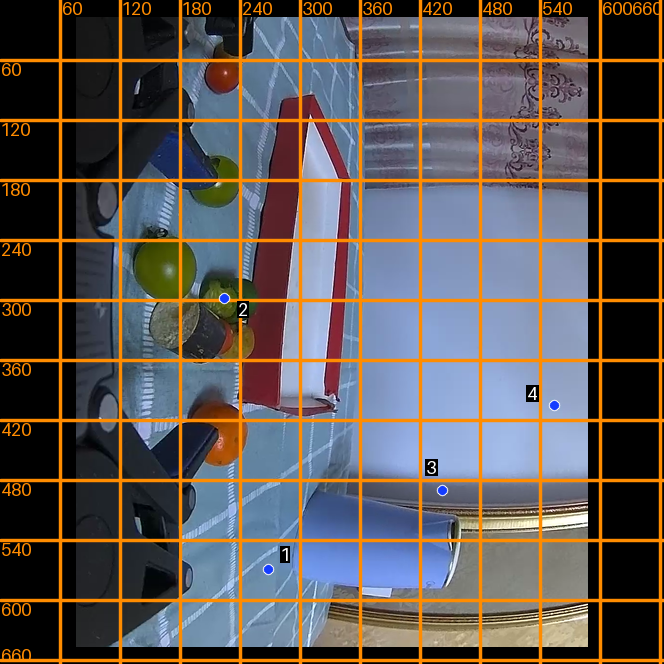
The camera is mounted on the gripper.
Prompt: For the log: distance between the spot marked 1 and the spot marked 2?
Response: approx. 321 millimeters

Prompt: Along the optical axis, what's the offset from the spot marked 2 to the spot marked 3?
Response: approx. 787 millimeters

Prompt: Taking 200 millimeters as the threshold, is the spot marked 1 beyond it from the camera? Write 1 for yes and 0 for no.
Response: 1

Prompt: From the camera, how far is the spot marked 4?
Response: approx. 1017 millimeters

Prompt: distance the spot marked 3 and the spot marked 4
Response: approx. 454 millimeters

